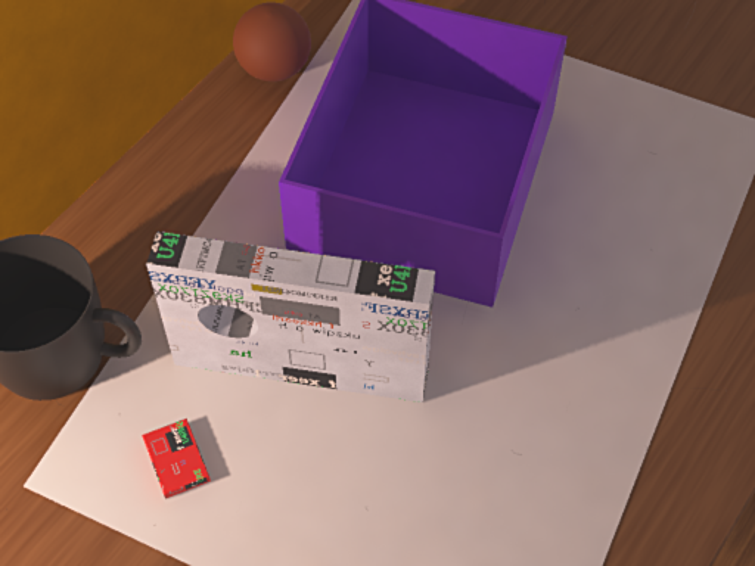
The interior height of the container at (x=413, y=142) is 89 mm.
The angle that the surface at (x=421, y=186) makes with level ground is 0 deg.
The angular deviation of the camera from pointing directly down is 33 deg.
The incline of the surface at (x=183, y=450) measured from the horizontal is 0 deg.
